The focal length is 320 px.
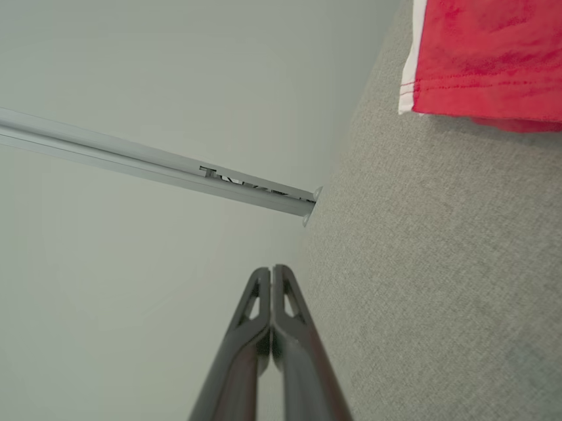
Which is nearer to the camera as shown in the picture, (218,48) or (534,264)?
(534,264)

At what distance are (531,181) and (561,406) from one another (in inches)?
4.03

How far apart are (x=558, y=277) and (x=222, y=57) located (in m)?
0.577

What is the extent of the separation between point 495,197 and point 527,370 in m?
0.091

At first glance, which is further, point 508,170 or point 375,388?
point 375,388

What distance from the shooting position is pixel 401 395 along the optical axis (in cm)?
20.6

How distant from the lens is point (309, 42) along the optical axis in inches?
22.73

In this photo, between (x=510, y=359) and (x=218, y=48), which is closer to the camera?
(x=510, y=359)

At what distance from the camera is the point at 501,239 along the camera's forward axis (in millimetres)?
174

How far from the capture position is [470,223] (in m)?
0.198

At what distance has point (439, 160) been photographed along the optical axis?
22.9 cm

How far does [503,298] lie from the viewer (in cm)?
16.1

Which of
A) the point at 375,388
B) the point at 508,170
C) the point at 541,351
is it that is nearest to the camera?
the point at 541,351

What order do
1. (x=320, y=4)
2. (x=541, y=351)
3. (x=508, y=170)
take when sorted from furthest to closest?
(x=320, y=4)
(x=508, y=170)
(x=541, y=351)

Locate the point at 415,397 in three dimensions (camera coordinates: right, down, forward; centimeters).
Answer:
(8.1, 11.3, 19.5)

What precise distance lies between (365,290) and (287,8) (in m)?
0.494

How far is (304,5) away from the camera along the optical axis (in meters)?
0.551

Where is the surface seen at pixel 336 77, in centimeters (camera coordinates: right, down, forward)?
(10.0, -24.3, 60.7)

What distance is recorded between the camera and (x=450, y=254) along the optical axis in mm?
205

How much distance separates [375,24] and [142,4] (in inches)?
15.51

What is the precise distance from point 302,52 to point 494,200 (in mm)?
489

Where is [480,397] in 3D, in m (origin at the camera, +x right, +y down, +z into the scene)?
(0.095, 0.090, 0.155)

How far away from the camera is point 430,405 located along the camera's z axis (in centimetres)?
18.2
